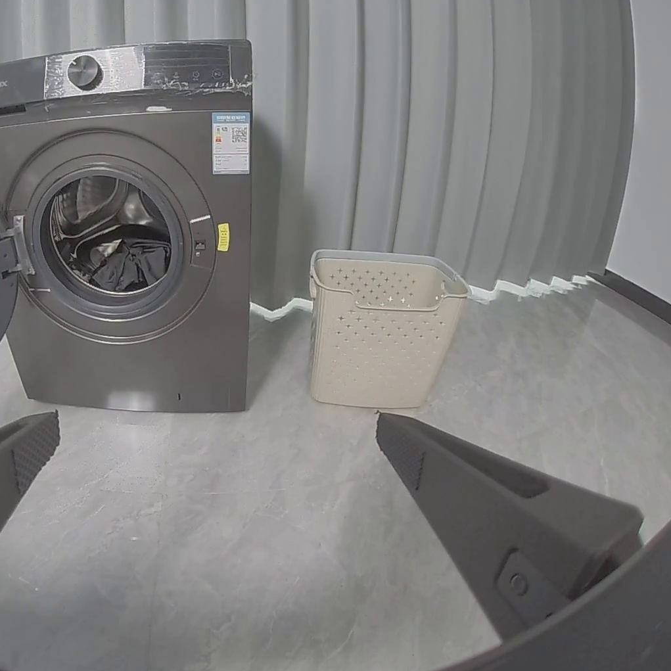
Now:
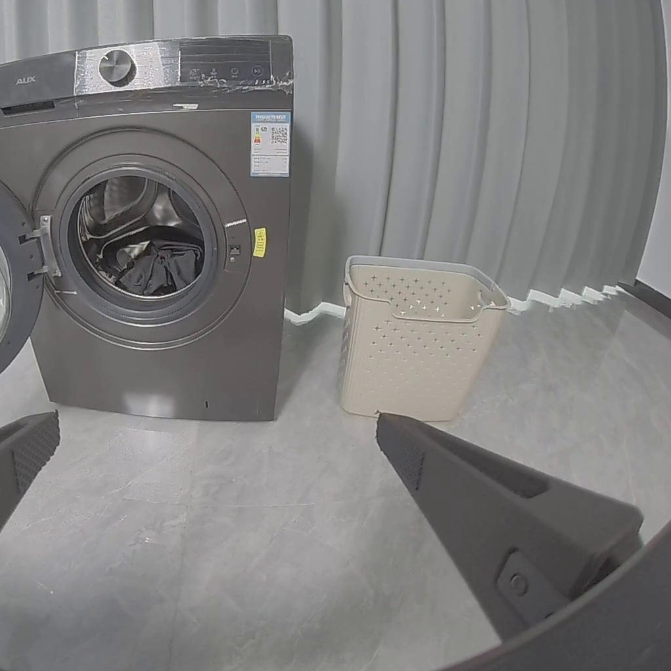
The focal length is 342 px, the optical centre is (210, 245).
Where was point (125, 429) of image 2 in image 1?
[101, 423]
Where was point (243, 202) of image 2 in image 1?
[206, 199]
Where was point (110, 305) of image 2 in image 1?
[83, 302]
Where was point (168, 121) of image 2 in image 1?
[135, 123]
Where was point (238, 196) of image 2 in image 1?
[201, 193]
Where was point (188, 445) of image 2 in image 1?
[162, 437]
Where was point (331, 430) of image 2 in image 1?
[302, 419]
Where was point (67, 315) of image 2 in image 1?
[41, 312]
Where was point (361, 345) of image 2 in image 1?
[327, 335]
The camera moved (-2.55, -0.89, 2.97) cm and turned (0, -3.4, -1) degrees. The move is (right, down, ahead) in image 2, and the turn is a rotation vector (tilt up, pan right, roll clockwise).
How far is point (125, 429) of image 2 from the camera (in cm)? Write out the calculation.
Same point in image 1: (101, 423)
Lens distortion: too large to triangulate
Depth by eye ≈ 77.4 cm
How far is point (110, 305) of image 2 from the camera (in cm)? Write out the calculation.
Same point in image 1: (83, 302)
Lens distortion: small
With the camera's turn undone = (83, 302) rotated by (0, 3.4, 1) degrees = (105, 299)
Disparity in y = 299 − 305 = -6 px, too small to triangulate
Depth by eye ≈ 70.6 cm
